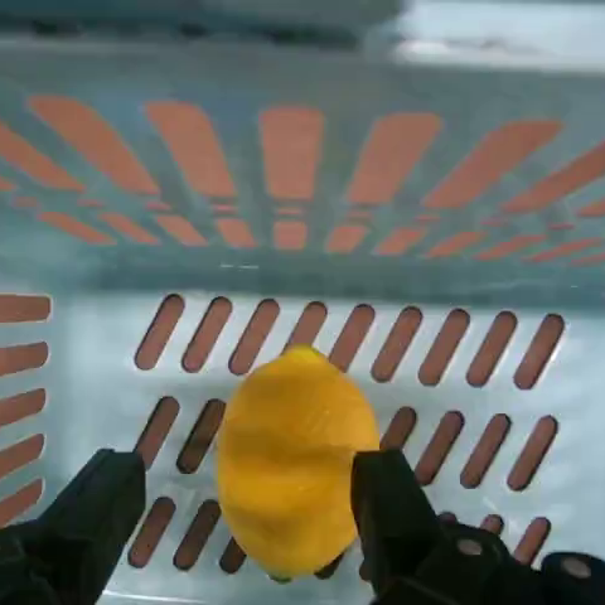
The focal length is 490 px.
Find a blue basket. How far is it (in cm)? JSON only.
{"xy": [380, 315], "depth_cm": 22.4}
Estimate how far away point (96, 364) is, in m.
0.222
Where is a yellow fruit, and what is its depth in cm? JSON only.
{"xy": [291, 459], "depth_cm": 16.8}
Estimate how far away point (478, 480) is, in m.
0.224
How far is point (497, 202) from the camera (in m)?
0.118
